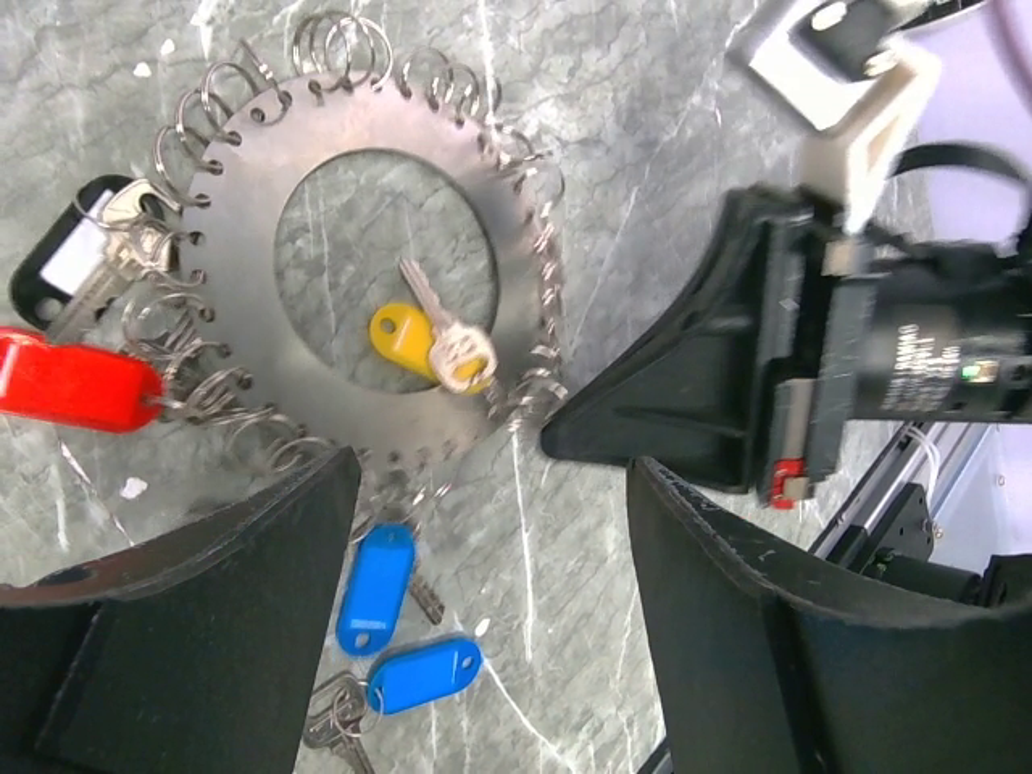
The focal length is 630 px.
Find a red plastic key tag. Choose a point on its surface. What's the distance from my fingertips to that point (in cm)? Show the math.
Where the fingertips would meet: at (488, 466), depth ≈ 14.9 cm
Red plastic key tag: at (76, 386), depth ≈ 16.8 cm
Ahead = object depth − fingertip depth = 16.8 − 14.9 = 1.9 cm
Right of the fingertips ≈ -11.2 cm
Down from the fingertips ≈ -1.9 cm
Distance = √(ahead² + right² + down²) = √(1.9² + (-11.2)² + (-1.9)²) = 11.5 cm
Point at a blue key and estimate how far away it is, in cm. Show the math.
Position in the image: (384, 560)
Edges: (356, 657), (395, 524)
Span in the image = √((395 − 356)² + (657 − 524)²) = 139 px
Physical span ≈ 4.8 cm
Distance = focal length × physical span / span in the image = 630 × 4.8 / 139 = 21.8 cm
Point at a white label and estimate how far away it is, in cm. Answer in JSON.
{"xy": [81, 253], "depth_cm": 17.1}
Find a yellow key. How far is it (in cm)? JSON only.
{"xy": [399, 326], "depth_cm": 22.6}
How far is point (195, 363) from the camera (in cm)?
19.1
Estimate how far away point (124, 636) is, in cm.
6.3
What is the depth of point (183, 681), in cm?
7.4
